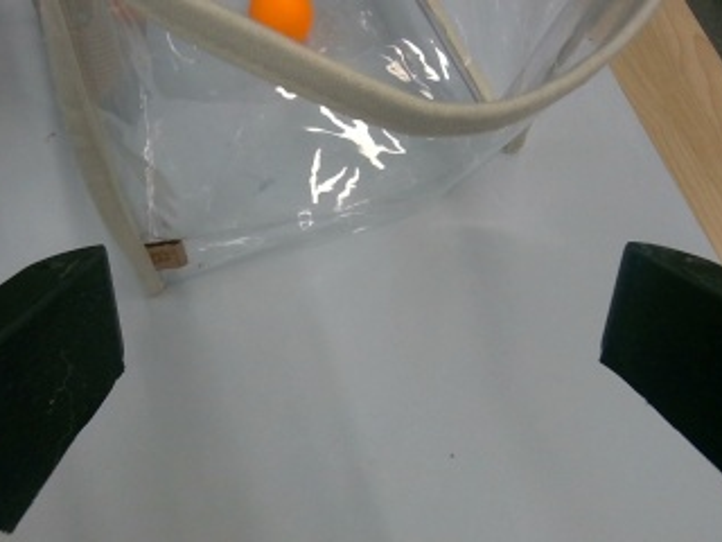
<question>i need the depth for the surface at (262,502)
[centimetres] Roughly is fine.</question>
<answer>The surface at (262,502) sits about 26cm away.</answer>
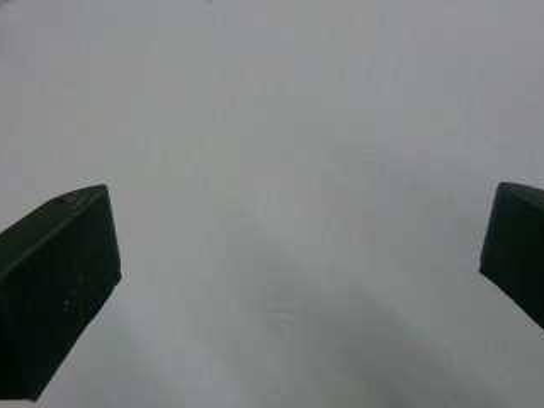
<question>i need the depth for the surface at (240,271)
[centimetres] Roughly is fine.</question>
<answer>The surface at (240,271) sits about 15cm away.</answer>
